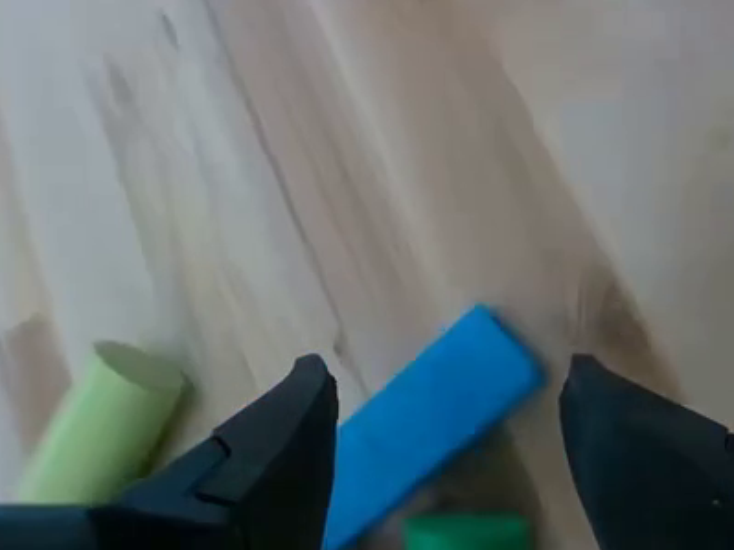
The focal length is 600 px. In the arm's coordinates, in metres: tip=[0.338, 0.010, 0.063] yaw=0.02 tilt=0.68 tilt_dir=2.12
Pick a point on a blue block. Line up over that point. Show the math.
Blue block: at (427, 420)
Where the gripper would land: (496, 397)
Offset right in the image ≈ -0.018 m
Offset up in the image ≈ -0.006 m
Image right, in the arm's axes = (cos(yaw), sin(yaw)) = (cos(0.02), sin(0.02)) = (1.000, 0.020)
Image up, in the arm's axes = (-sin(yaw), cos(yaw)) = (-0.020, 1.000)
Move = offset right × image right + offset up × image up = -0.018 × (1.000, 0.020) + (-0.006) × (-0.020, 1.000) = (-0.018, -0.006) m
Goal = tip + move = (0.338, 0.010) + (-0.018, -0.006) = (0.320, 0.004) m
Distance to move = √((-0.018)² + (-0.006)²) = 0.019 m
Lined up before the move (within 0.02 m)? 0.019 < 0.02, so yes
